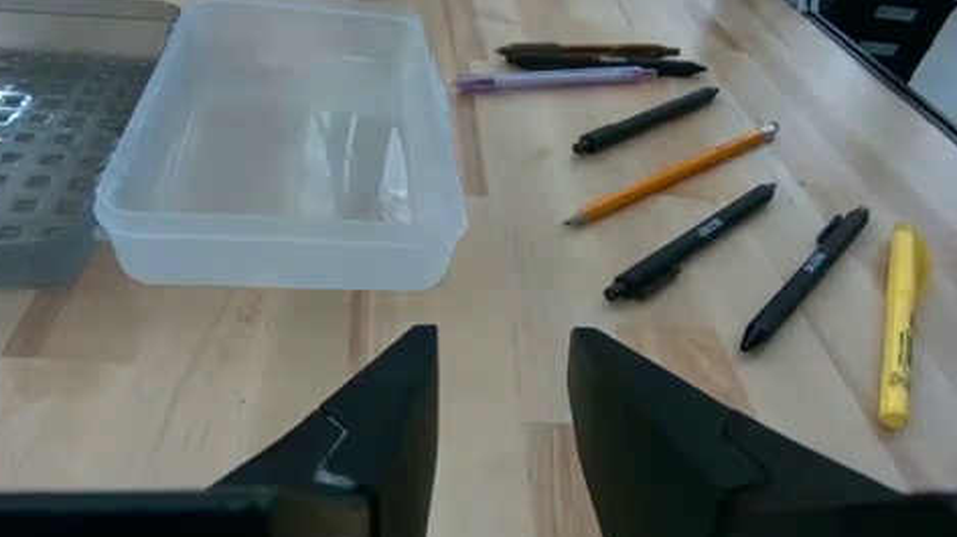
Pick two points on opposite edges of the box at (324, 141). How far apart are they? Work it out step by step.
Real size ≈ 13.3 cm
Edges: (124, 135), (452, 145)
Size in the image = √((452 − 124)² + (145 − 135)²) = 328 px
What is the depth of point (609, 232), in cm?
32.7
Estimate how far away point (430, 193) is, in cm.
28.8
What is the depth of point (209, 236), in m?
0.241
